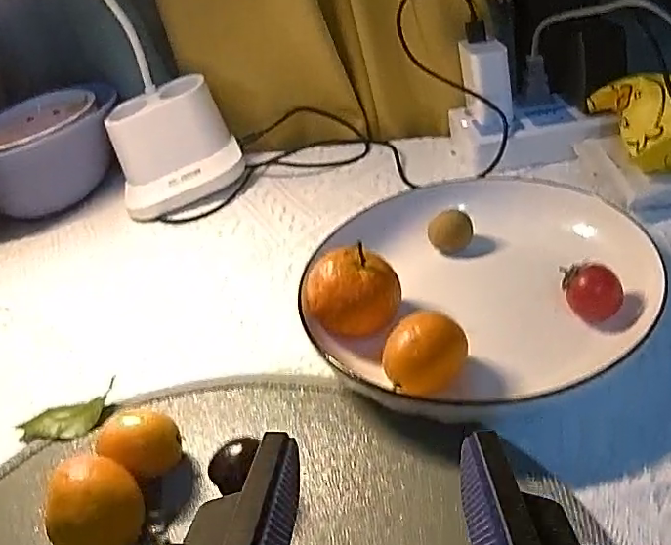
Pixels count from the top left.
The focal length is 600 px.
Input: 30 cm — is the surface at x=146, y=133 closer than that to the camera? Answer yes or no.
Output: no
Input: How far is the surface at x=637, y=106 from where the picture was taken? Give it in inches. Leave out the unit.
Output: 13.5
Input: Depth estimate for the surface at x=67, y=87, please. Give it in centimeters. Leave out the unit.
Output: 54.2
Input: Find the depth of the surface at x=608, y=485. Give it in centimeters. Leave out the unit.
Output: 20.1
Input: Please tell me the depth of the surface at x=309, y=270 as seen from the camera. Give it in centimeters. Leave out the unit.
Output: 30.6
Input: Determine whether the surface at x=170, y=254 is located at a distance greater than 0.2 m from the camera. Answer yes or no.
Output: yes
